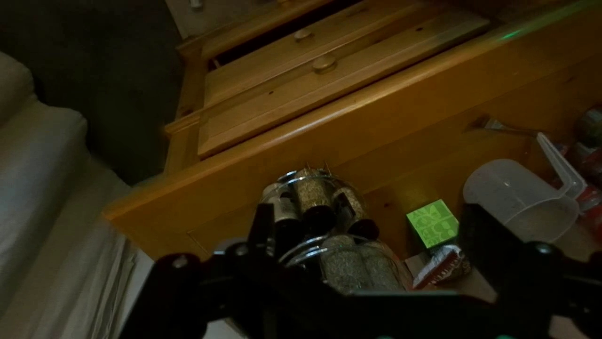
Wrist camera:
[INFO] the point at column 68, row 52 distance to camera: 1.069 m
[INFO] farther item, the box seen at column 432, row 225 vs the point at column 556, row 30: the box seen at column 432, row 225
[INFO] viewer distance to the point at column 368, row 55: 0.607 m
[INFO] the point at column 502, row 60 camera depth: 0.466 m
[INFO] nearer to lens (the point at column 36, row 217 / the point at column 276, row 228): the point at column 276, row 228
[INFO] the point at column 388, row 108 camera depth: 0.481 m
